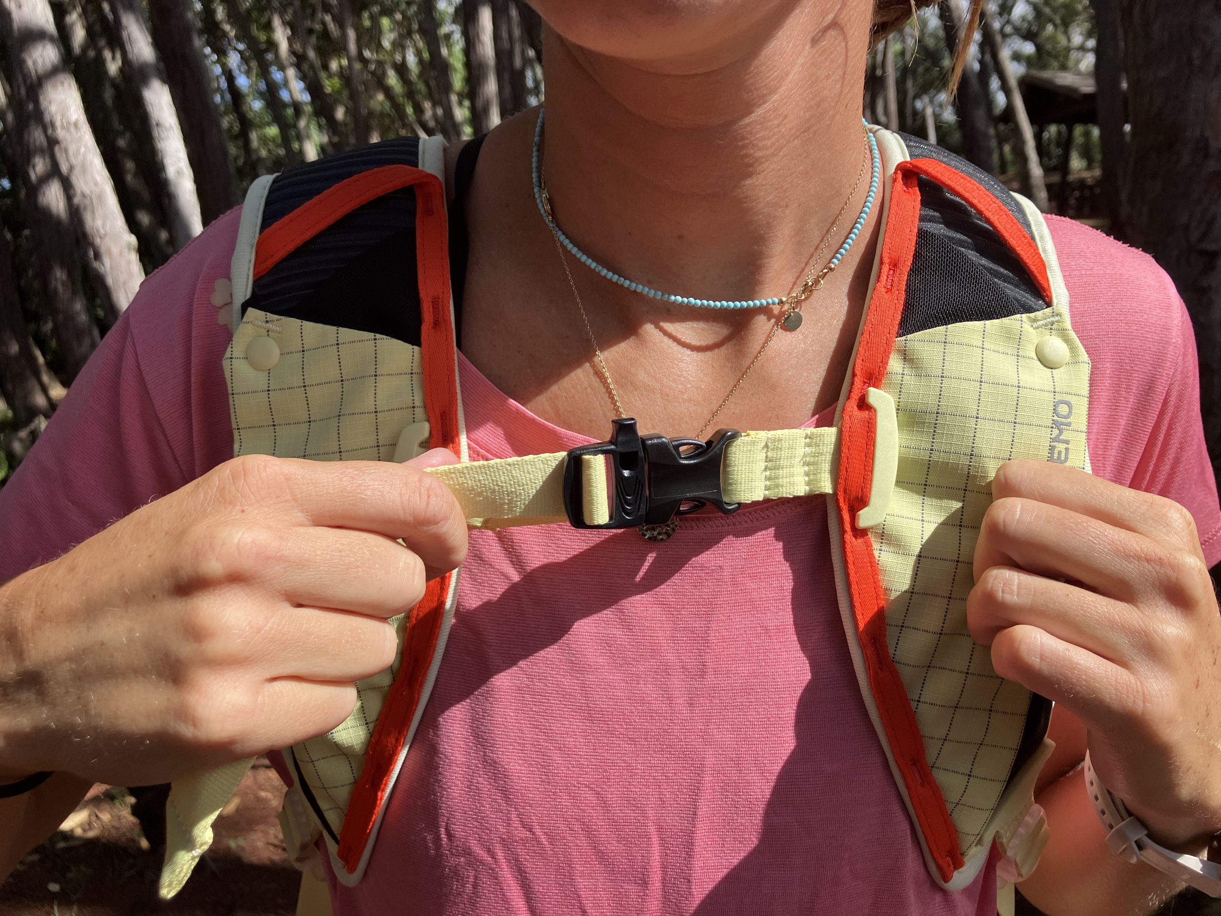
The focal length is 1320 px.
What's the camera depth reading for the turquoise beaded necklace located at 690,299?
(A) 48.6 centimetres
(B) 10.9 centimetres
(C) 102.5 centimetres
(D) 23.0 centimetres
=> (A) 48.6 centimetres
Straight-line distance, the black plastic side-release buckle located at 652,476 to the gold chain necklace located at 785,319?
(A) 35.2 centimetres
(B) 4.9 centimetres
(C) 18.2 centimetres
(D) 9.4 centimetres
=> (D) 9.4 centimetres
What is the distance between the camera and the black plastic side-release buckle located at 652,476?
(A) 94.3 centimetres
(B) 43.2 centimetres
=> (B) 43.2 centimetres
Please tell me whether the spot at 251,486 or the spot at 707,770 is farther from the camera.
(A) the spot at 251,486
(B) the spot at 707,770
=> (B) the spot at 707,770
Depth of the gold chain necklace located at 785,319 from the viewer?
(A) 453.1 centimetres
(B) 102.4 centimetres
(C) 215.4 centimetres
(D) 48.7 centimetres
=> (D) 48.7 centimetres
